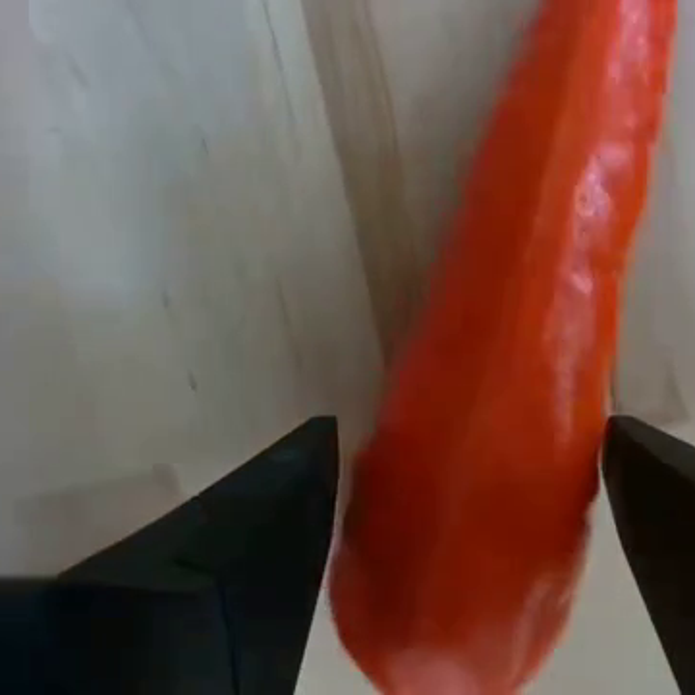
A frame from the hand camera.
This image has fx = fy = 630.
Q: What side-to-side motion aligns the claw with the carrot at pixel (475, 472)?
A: Probably 3 mm left.
